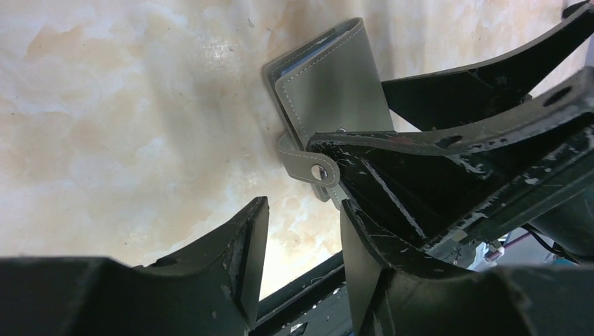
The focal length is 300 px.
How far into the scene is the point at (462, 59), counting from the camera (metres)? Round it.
Roughly 0.28 metres.
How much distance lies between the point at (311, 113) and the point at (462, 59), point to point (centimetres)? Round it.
Roughly 20 centimetres.
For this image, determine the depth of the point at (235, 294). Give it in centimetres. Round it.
Roughly 8 centimetres.
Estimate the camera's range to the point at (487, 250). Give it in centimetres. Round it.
Roughly 44 centimetres.
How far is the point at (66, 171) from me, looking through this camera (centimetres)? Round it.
Roughly 13 centimetres.
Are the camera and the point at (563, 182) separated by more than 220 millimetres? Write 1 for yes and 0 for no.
0
